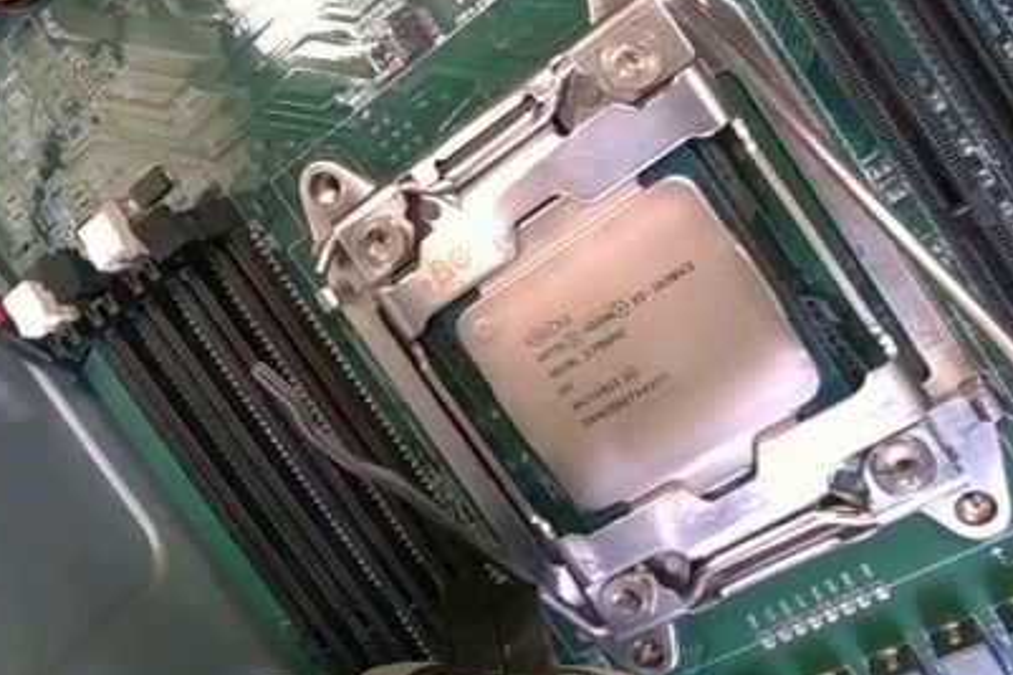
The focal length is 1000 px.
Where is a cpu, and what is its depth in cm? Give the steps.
Pixel: (645, 342)
Edge pixels: (547, 225), (723, 466)
Apparent size = √((723 − 547)² + (466 − 225)²) = 298 px
Actual size ≈ 4.5 cm
Depth = focal length × actual size ÷ apparent size = 1000 × 4.5 ÷ 298 = 15.1 cm
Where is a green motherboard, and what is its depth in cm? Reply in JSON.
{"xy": [188, 39], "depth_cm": 16.5}
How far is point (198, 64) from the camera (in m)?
0.165
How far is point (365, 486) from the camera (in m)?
0.176
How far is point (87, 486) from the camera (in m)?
0.181
